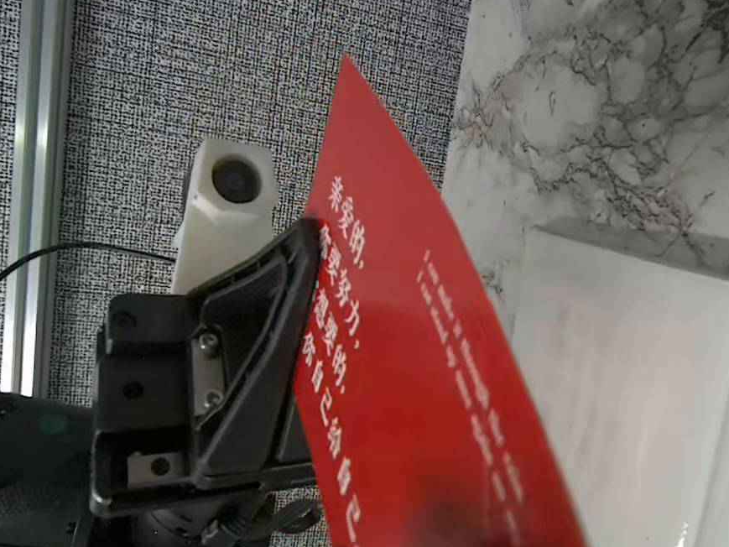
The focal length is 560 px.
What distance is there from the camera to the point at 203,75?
1.952 feet

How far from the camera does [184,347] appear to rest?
0.208 m

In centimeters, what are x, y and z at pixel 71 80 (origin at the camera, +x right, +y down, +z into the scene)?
(-27.7, -17.4, 58.0)

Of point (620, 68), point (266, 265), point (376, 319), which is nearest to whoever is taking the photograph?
point (376, 319)

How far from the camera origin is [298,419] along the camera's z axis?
0.581 feet

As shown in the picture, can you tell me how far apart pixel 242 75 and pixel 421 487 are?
564 millimetres

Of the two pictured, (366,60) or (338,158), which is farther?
(366,60)

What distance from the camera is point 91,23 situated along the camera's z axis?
57.2 cm

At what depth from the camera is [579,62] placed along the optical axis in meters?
0.357

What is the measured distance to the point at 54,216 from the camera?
59.2 cm

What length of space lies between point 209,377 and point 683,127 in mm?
234

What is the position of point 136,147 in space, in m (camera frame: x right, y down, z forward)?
(-0.226, -0.120, 0.601)

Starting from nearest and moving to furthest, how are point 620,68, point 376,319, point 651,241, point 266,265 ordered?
point 376,319 < point 266,265 < point 651,241 < point 620,68

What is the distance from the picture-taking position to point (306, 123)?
61.7 centimetres

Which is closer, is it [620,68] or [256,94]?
[620,68]

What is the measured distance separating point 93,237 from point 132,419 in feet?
1.537

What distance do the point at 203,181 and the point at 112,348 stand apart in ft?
0.233

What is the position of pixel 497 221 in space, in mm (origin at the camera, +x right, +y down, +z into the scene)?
(113, -41, 458)

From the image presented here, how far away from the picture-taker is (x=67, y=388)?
25.02 inches

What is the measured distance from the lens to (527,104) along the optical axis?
42.8cm

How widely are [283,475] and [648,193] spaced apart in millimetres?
218
